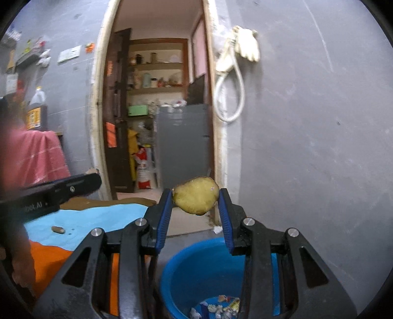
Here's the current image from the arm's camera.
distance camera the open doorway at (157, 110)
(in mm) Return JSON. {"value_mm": 1080}
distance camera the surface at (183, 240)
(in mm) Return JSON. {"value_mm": 868}
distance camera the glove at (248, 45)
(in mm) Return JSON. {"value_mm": 521}
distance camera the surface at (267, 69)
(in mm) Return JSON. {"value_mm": 537}
